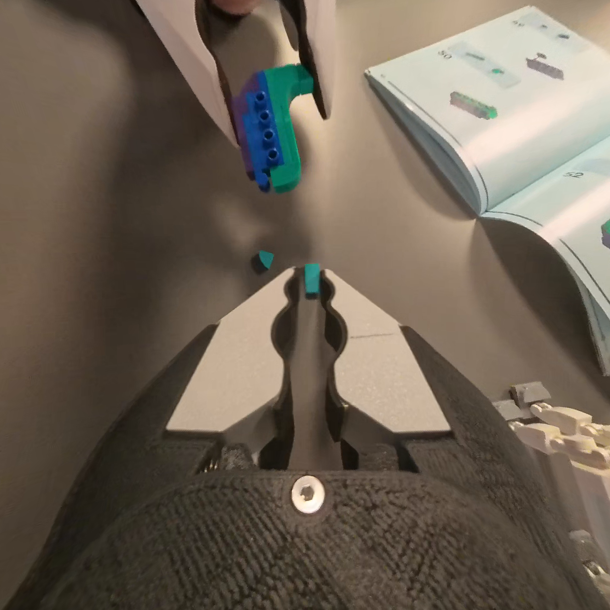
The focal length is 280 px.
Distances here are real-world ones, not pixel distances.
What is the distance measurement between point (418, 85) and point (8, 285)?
10.26 inches

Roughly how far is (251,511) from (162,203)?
15.7 centimetres

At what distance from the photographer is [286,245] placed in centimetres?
15.9

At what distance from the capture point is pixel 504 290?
16.5cm

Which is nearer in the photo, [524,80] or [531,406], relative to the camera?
[531,406]

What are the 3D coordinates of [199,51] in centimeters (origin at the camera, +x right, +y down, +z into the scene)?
(-4.0, -9.6, 10.5)

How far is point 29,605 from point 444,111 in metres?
0.248

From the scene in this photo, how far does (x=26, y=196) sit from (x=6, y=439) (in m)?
0.118

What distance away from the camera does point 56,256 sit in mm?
145

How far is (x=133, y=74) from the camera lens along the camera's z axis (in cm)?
17.3

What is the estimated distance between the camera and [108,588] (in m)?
0.042

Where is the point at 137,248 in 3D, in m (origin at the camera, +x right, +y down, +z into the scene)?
(-0.088, -0.030, 0.150)

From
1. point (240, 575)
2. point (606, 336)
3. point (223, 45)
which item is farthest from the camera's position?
point (223, 45)

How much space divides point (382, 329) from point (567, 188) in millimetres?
169

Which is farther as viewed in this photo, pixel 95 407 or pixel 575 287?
pixel 575 287

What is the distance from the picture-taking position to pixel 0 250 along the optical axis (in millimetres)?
143

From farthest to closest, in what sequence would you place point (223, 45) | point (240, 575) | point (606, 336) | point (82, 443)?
point (223, 45) → point (606, 336) → point (82, 443) → point (240, 575)

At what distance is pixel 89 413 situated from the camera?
0.432 ft

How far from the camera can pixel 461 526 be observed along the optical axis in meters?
0.047

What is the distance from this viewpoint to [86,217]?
15.1 cm

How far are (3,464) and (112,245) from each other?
0.105 m

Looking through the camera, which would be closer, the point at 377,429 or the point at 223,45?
the point at 377,429

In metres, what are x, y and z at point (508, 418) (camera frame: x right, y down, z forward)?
(0.102, 0.056, 0.142)
